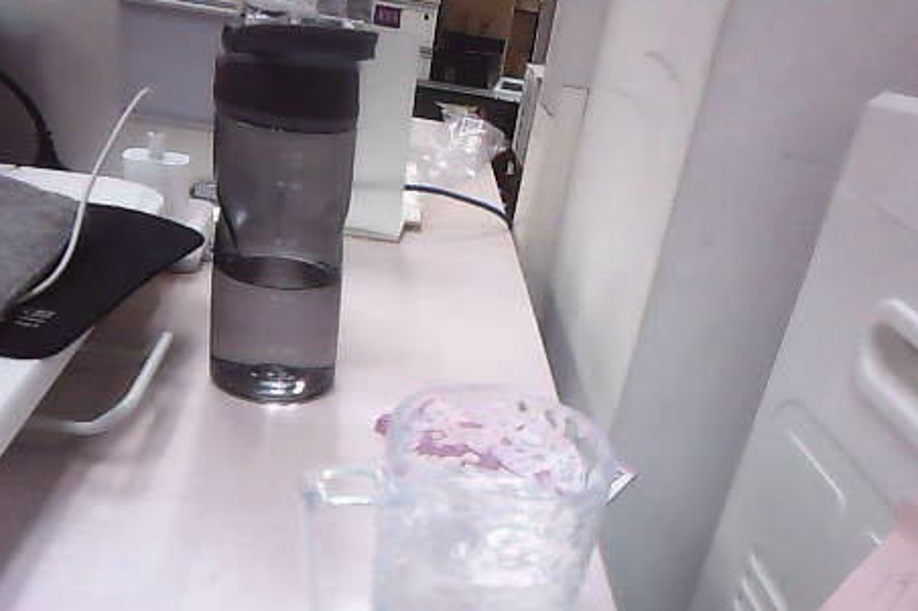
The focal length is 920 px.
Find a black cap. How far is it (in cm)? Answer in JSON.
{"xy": [287, 88], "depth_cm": 43.3}
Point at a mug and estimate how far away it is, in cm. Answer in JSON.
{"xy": [484, 551], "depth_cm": 28.7}
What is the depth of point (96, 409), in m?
0.471
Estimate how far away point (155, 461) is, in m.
0.444
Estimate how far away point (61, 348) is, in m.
0.403
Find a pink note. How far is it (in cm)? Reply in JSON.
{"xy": [904, 603], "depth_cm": 34.7}
